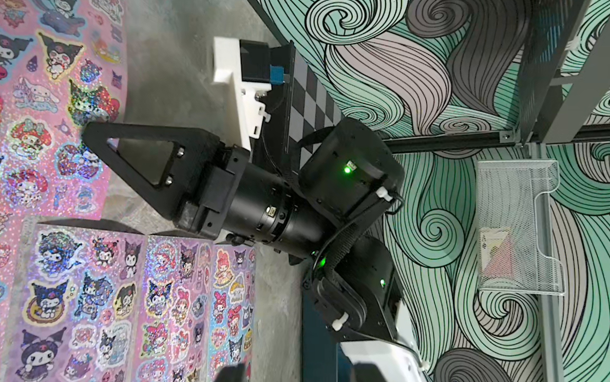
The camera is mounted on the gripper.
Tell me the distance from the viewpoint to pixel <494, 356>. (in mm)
794 mm

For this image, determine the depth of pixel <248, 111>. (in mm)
280 mm

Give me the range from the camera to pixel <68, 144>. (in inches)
9.3 in

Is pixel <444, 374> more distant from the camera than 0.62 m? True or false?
True

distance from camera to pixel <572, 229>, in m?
0.783 m

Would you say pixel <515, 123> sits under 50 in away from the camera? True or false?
True

